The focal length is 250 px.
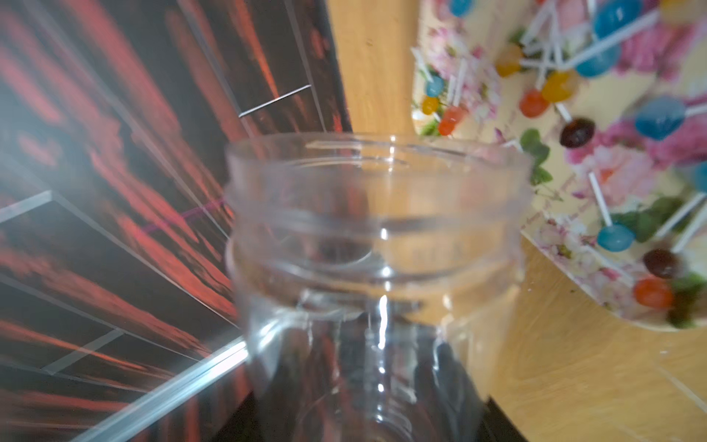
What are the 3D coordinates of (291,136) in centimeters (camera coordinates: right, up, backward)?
(-9.4, 10.9, -32.9)

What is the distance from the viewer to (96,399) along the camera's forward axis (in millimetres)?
492

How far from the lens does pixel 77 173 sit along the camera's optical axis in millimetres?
289

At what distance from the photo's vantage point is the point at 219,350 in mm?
581

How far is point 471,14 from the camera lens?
0.144 metres

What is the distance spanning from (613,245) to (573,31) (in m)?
0.106

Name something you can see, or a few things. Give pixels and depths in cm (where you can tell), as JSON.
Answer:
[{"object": "clear plastic jar", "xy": [378, 229]}, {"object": "candies", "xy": [574, 88], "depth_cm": 12.0}]

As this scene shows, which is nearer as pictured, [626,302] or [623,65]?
[623,65]

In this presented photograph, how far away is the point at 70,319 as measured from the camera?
0.381m

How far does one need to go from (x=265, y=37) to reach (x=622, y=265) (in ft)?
1.267

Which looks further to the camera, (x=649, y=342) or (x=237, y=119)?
(x=237, y=119)

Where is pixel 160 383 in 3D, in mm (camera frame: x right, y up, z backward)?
(-450, -332, -550)

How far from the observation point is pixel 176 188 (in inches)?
13.66

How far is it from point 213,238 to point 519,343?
0.452m

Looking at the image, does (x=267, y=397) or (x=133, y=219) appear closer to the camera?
(x=267, y=397)

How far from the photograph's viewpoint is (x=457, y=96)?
0.588ft

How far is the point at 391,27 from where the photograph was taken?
0.696 ft

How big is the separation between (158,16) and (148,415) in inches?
28.66
